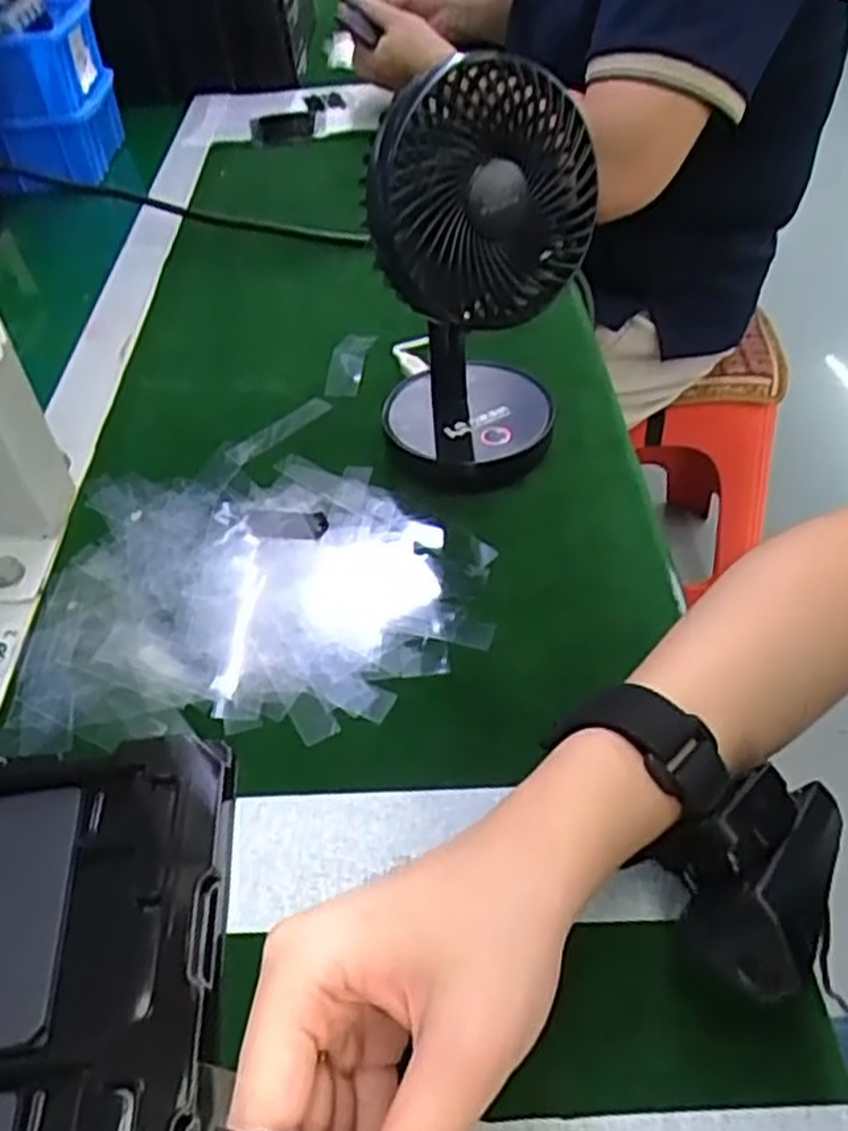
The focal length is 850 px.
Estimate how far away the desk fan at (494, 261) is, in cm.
39.0
